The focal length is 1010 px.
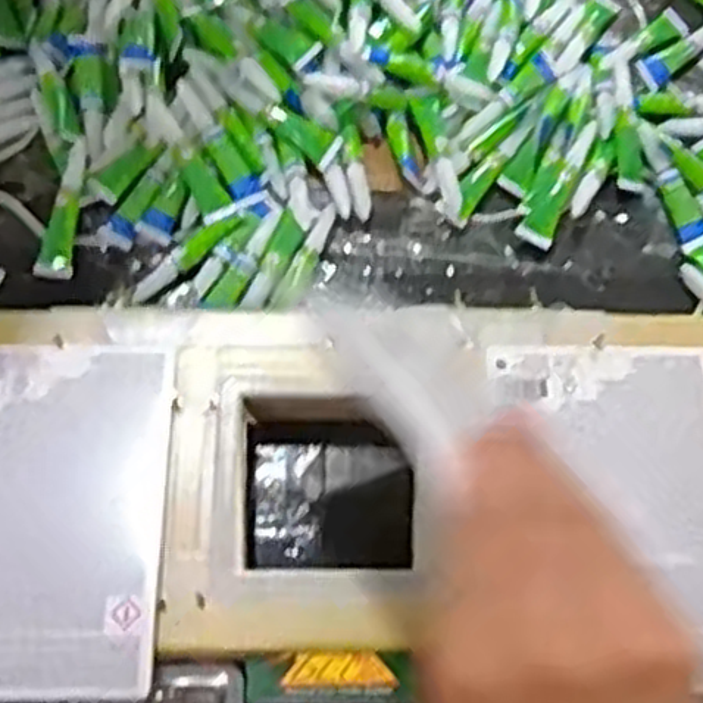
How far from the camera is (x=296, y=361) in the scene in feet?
1.652

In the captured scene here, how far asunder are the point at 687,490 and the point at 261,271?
0.819ft

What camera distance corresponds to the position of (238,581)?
462 mm

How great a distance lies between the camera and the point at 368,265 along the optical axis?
0.570m

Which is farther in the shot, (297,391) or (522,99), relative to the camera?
(522,99)

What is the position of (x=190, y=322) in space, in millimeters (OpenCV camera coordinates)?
(-81, -14, 511)

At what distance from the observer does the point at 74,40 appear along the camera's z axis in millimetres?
612

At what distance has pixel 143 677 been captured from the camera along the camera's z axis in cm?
44.3

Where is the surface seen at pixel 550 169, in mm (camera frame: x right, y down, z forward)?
(116, -105, 584)

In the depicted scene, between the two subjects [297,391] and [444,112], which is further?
[444,112]

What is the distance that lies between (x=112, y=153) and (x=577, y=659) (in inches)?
16.90

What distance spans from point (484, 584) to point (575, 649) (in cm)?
2.9

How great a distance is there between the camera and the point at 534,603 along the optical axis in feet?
0.867

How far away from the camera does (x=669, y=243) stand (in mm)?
576

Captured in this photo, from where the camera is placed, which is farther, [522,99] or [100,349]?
[522,99]

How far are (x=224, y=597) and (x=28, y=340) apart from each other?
0.541ft

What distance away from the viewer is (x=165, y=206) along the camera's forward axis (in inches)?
22.71

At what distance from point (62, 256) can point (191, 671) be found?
243mm

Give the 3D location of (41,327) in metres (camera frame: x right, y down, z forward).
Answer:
(-0.156, -0.012, 0.516)

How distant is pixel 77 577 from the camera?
46.0cm

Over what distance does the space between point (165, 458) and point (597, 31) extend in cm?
38.0
